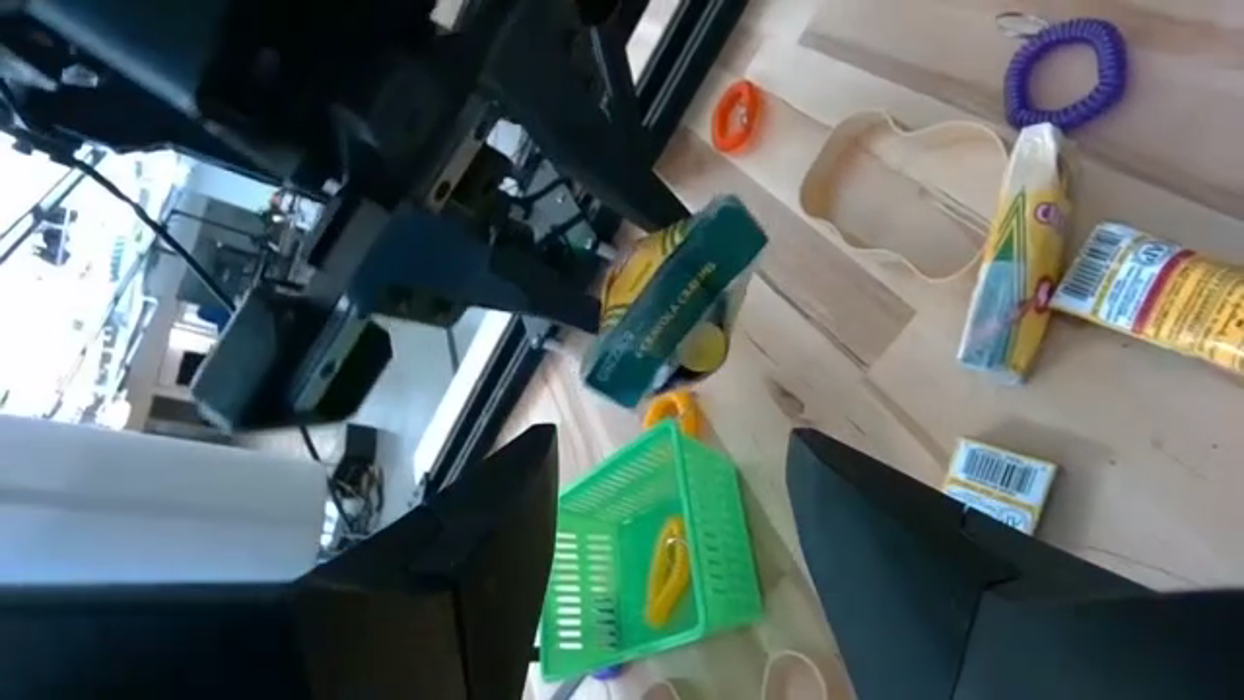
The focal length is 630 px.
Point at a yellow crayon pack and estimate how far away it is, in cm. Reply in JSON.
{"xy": [1021, 263], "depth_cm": 23.3}
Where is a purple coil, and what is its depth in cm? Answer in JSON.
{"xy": [1095, 32], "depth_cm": 25.7}
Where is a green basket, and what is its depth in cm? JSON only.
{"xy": [654, 496], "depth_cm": 41.5}
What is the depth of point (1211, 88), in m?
0.224
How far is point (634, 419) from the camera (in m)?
0.483
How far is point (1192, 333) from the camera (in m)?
0.195
